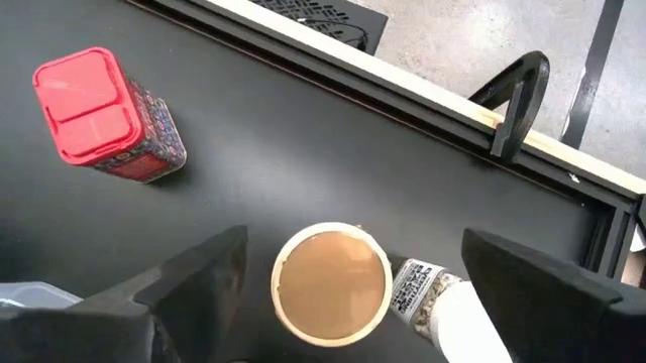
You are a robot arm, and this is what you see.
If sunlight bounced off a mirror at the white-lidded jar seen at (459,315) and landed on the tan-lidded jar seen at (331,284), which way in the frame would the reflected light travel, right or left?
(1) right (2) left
2
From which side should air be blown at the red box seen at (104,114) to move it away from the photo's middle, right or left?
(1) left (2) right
2
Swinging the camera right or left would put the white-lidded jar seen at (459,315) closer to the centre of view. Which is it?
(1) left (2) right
2
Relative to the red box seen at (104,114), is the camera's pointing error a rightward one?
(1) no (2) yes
2
